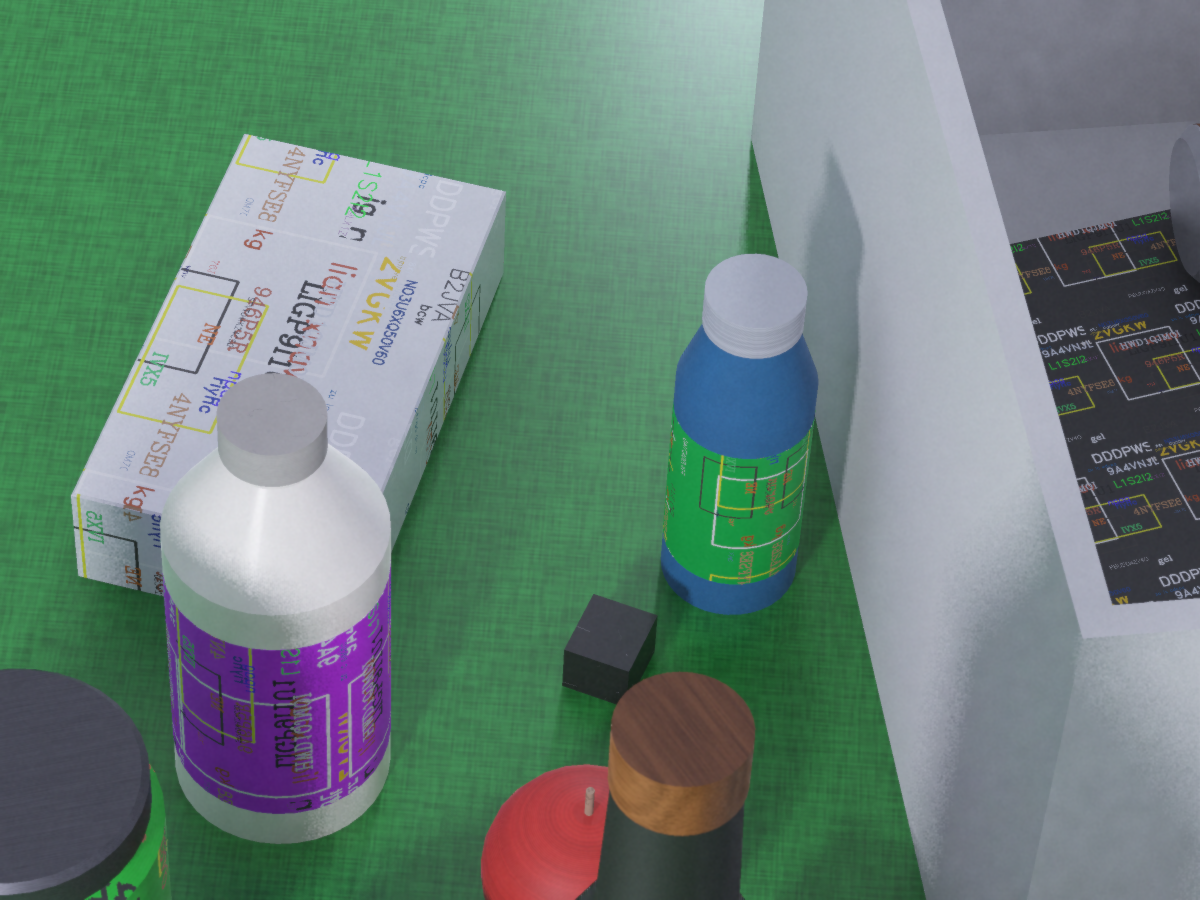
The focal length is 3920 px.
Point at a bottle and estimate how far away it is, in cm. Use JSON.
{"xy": [740, 440], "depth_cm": 116.1}
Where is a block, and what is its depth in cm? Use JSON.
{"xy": [609, 649], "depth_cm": 118.8}
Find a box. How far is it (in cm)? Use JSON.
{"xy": [310, 307], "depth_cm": 124.7}
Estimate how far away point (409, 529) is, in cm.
124.0
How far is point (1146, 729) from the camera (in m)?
0.970
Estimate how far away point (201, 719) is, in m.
1.125
